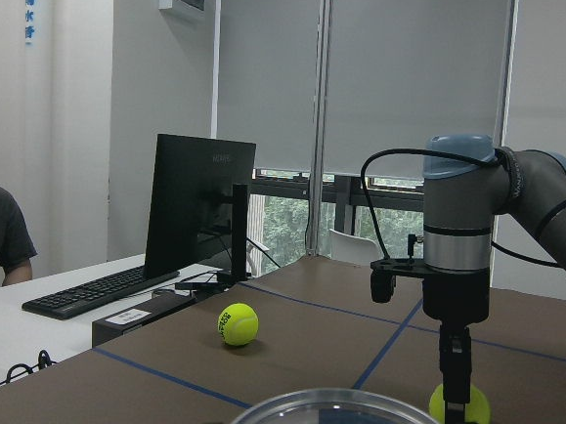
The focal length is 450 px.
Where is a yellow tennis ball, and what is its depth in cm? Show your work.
Pixel: (239, 321)
Endpoints: (238, 303), (238, 345)
Apparent size = 345 - 303 = 42 px
Actual size ≈ 6.7 cm
Distance from the camera = focal length * actual size / apparent size = 450 * 6.7 / 42 = 71.8 cm
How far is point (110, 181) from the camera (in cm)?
227.0
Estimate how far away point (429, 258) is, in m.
0.517
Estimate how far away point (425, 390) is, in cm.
65.2
